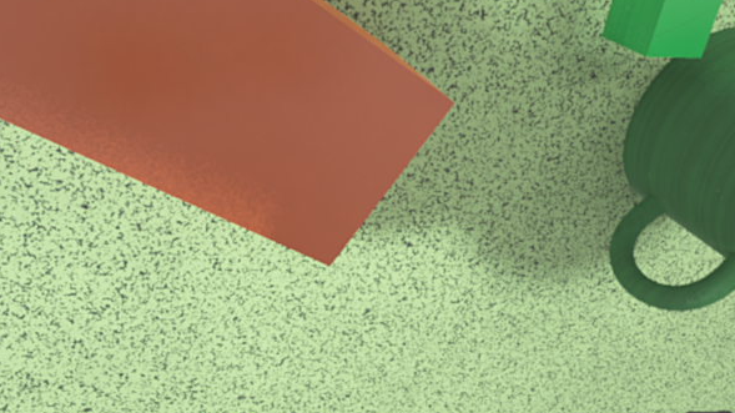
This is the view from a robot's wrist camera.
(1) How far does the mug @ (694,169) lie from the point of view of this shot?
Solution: ~9.8 inches.
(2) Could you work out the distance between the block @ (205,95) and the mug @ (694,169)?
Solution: ~7.4 inches.
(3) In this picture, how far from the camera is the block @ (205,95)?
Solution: ~6.1 inches.
